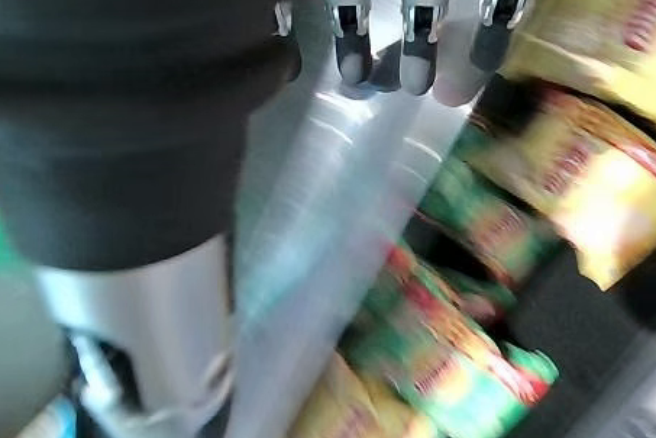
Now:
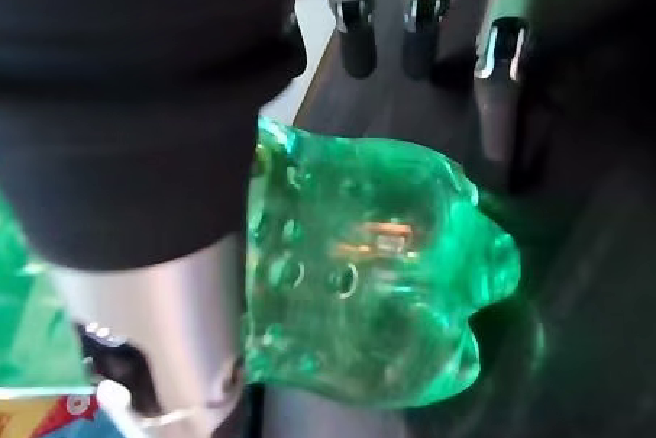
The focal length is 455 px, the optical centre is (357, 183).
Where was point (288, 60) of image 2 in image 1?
on the gripper
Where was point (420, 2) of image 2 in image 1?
on the gripper
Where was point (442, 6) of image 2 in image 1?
on the gripper
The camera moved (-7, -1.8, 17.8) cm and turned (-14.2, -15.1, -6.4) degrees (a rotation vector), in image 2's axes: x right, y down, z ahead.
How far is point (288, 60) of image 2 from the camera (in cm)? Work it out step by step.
Same point in image 1: it moves with the camera, so can't triangulate
Depth ≈ 6.3 cm
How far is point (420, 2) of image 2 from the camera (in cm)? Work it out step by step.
Same point in image 1: it moves with the camera, so can't triangulate
Depth ≈ 14.2 cm
